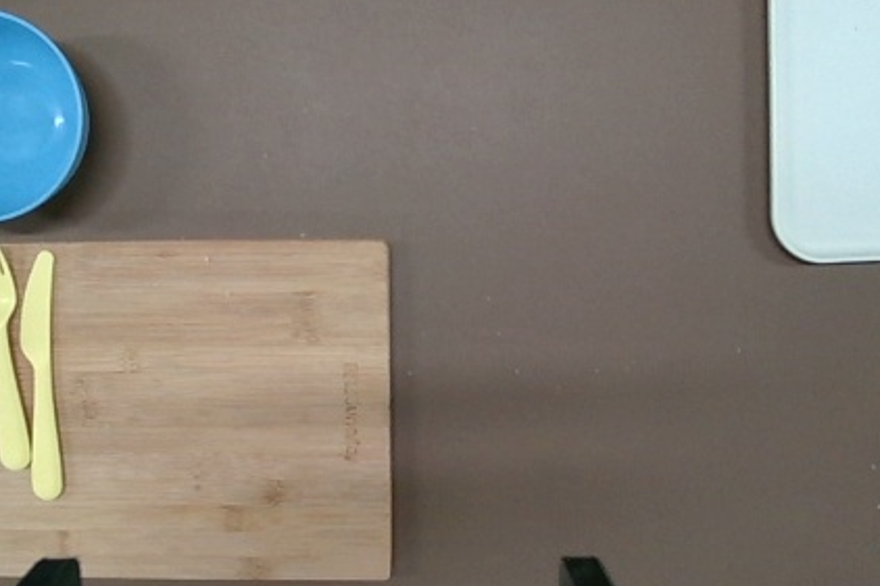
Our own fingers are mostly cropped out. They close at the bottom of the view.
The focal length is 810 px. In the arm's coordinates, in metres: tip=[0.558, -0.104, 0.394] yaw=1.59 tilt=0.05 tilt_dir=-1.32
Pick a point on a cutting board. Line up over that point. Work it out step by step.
Cutting board: pixel (226, 365)
Going straight down, the gripper lands at: (385, 304)
Error right in the image ≈ -0.111 m
Error up in the image ≈ -0.041 m
Image right, in the arm's axes = (cos(yaw), sin(yaw)) = (cos(1.59), sin(1.59)) = (-0.019, 1.000)
Image up, in the arm's axes = (-sin(yaw), cos(yaw)) = (-1.000, -0.019)
Move = error right × image right + error up × image up = -0.111 × (-0.019, 1.000) + (-0.041) × (-1.000, -0.019) = (0.043, -0.110) m
New position = tip + move = (0.558, -0.104) + (0.043, -0.110) = (0.601, -0.214) m
Length of the move = √(0.043² + (-0.110)²) = 0.118 m
Already lined up (within 0.02 m)? 0.118 ≥ 0.02, so no
